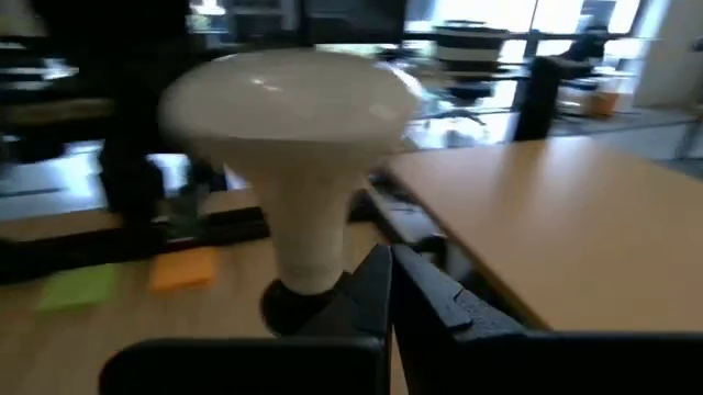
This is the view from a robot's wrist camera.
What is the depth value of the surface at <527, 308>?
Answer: Approx. 48 centimeters.
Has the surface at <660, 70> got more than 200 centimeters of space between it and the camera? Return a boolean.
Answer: True
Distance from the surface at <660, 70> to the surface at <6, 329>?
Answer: Approx. 455 centimeters.
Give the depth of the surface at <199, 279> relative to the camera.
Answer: Approx. 49 centimeters.
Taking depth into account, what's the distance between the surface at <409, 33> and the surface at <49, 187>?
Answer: Approx. 292 centimeters.
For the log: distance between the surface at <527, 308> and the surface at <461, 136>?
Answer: Approx. 280 centimeters.
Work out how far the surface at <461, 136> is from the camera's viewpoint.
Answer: Approx. 311 centimeters.
